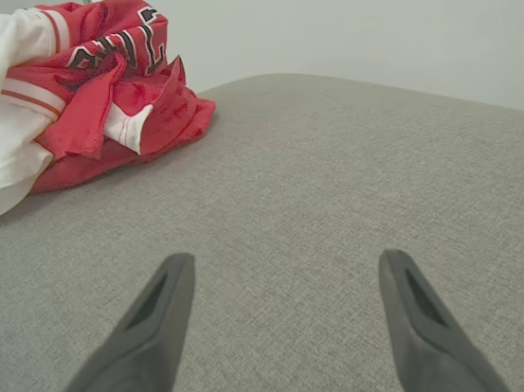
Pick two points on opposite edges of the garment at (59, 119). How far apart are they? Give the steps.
True size ≈ 13.3 cm
Edge pixels: (19, 11), (83, 181)
Size in the image = √((83 − 19)² + (181 − 11)²) = 182 px
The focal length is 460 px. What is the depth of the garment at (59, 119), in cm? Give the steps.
Distance = focal length × true size ÷ size in the image = 460 × 13.3 ÷ 182 = 33.6 cm
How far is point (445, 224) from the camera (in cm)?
23.1
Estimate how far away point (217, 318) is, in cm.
21.2
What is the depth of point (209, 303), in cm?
22.0
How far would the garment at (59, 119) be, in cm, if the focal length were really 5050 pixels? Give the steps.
Distance = focal length × true size ÷ size in the image = 5050 × 13.3 ÷ 182 = 369.0 cm
